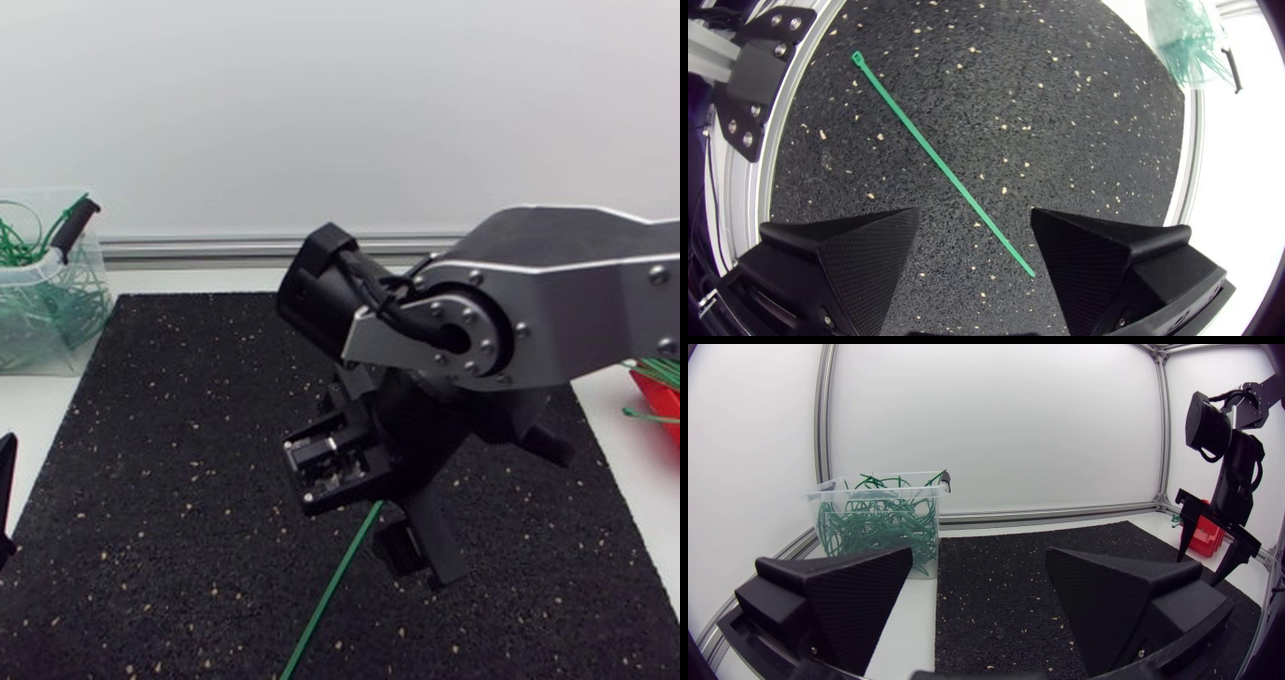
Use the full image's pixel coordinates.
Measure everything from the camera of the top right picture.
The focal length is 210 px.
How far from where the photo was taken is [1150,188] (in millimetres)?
255

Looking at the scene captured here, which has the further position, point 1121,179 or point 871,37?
point 1121,179

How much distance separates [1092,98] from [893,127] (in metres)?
0.216

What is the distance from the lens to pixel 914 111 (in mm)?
177

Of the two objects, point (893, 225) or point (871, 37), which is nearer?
point (893, 225)

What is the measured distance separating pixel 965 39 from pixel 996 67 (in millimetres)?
41

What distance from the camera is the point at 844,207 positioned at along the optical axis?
16.7 centimetres

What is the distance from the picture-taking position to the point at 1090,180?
0.725 feet

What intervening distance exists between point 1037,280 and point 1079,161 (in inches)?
5.80

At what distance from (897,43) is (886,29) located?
2.2 cm

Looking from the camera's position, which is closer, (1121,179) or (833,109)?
(833,109)

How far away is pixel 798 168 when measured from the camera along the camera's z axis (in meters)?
0.154

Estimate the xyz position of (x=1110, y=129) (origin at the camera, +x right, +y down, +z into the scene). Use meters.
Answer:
(0.164, -0.035, 0.225)

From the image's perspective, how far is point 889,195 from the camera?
176 mm

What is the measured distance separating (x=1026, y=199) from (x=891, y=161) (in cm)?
13.2

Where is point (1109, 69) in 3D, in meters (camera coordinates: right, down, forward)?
(0.172, -0.115, 0.222)

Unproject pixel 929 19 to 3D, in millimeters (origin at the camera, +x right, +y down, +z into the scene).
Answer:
(-48, -136, 173)

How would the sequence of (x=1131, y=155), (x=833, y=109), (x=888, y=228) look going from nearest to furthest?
1. (x=888, y=228)
2. (x=833, y=109)
3. (x=1131, y=155)

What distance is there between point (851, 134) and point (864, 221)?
132mm

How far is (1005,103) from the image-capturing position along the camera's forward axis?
0.194 meters

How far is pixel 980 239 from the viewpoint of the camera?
196 millimetres

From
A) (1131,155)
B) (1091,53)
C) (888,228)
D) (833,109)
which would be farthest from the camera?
(1131,155)

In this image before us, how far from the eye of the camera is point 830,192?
0.536 ft
